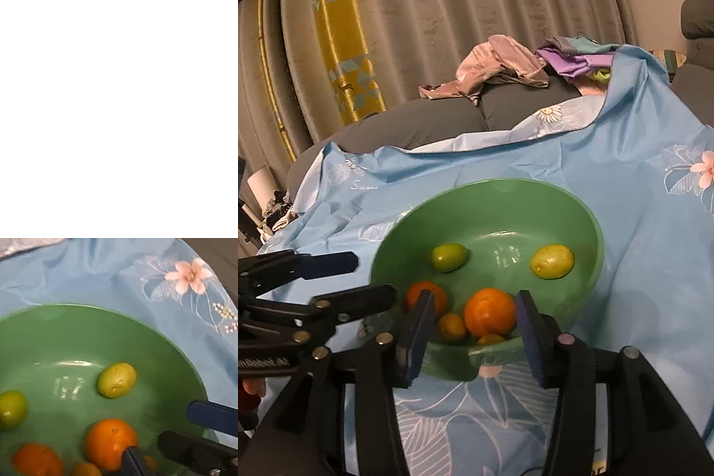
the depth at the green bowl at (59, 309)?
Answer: Approximately 259 mm
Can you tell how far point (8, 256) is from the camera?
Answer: Approximately 461 mm
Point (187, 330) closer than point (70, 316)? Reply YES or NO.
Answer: NO
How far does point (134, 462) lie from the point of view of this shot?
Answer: Approximately 100 mm
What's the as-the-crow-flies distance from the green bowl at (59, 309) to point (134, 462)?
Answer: Approximately 197 mm
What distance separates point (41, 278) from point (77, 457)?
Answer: Approximately 335 mm
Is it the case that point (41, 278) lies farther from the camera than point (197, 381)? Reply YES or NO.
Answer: YES
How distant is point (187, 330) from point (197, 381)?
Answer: Approximately 271 mm
